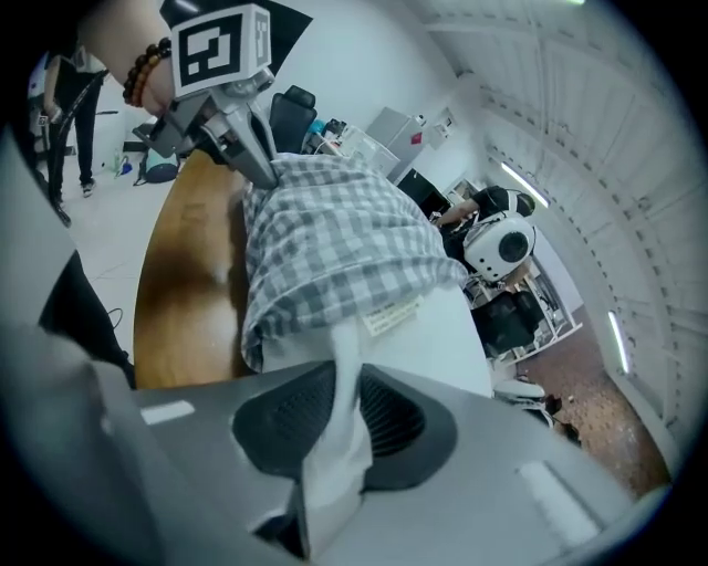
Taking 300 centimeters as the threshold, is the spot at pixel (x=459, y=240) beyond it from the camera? No.
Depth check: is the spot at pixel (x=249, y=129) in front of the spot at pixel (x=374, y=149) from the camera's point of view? Yes.
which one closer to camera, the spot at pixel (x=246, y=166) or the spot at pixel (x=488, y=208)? spot at pixel (x=246, y=166)
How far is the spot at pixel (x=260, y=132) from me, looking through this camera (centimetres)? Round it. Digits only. 17
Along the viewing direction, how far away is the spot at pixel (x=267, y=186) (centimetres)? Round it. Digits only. 18
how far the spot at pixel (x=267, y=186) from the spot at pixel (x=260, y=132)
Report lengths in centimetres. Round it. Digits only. 9
